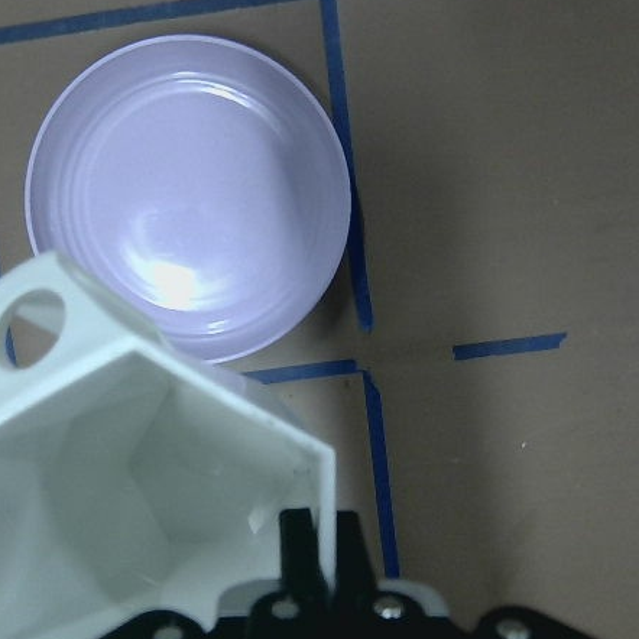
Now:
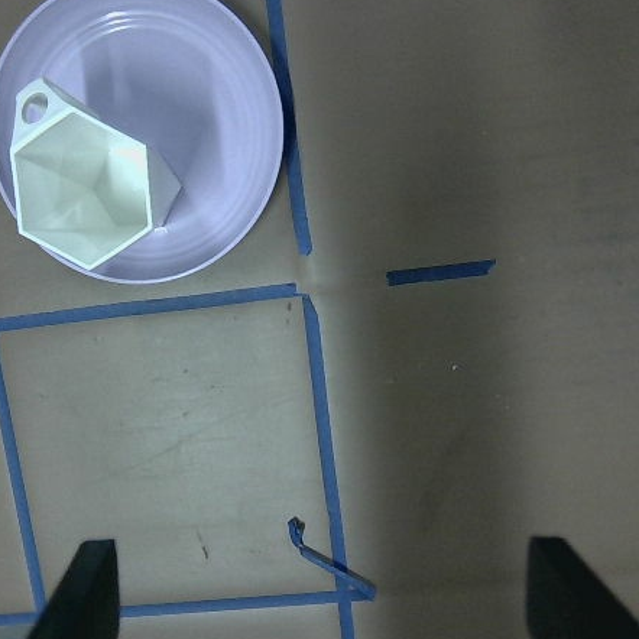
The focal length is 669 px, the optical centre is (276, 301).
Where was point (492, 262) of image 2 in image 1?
[563, 335]
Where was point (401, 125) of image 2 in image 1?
[469, 193]
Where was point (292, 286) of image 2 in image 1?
[351, 363]
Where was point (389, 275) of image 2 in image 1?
[456, 349]
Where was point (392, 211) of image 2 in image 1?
[459, 283]
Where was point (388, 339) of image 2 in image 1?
[453, 416]
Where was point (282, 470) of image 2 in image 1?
hidden
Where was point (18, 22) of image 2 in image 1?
[56, 83]
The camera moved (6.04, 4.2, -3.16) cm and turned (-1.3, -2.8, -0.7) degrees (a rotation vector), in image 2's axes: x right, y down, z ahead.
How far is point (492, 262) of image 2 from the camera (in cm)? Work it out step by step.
Match in image 1: (563, 335)
Lens distortion: small
Without the rotation = (563, 335) rotated by (1.3, 2.8, 0.7) degrees = (602, 324)
Parallax in x = 602 - 492 = 110 px
Pixels from centre = 602 - 276 = 326 px
Depth = (focal length * move right - pixels from centre * move ahead) / parallax = (669 * 6.04 - 326 * (-3.16)) / 110 = (4040.76 - (-1030.16)) / 110 = 5070.92 / 110 = 46.1 cm
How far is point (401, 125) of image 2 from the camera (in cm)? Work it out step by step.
Match in image 1: (469, 193)
Lens distortion: small
Without the rotation = (469, 193) rotated by (1.3, 2.8, 0.7) degrees = (507, 178)
Parallax in x = 507 - 401 = 106 px
Pixels from centre = 507 - 276 = 231 px
Depth = (focal length * move right - pixels from centre * move ahead) / parallax = (669 * 6.04 - 231 * (-3.16)) / 106 = (4040.76 - (-729.96)) / 106 = 4770.72 / 106 = 45.0 cm
